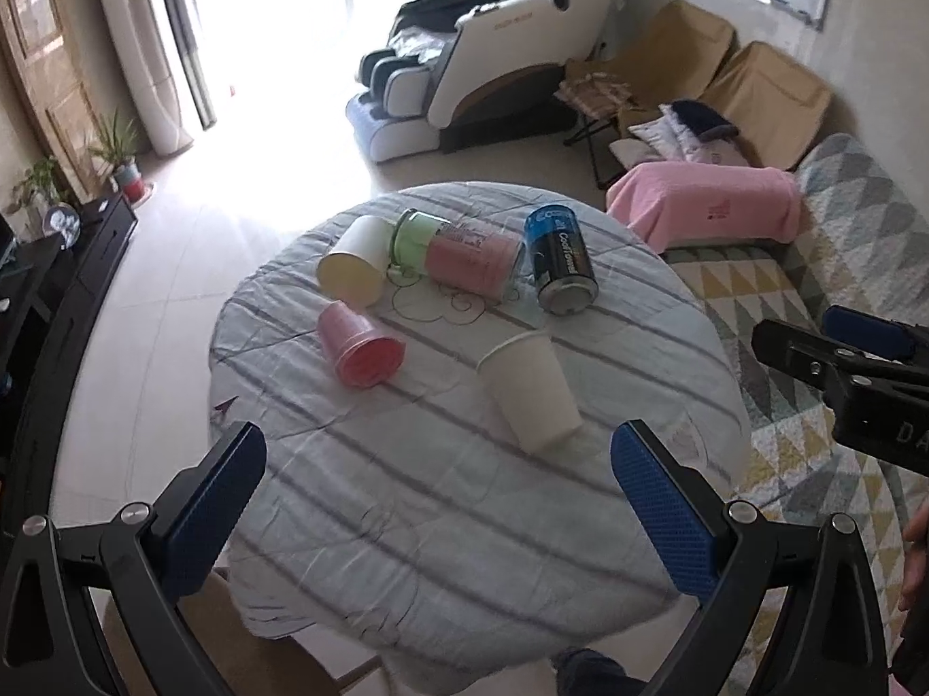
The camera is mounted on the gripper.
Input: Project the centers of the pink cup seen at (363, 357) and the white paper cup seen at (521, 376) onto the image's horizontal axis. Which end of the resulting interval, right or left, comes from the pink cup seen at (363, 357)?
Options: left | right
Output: left
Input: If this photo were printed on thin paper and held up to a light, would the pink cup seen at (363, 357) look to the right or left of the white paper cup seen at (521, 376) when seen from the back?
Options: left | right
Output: right
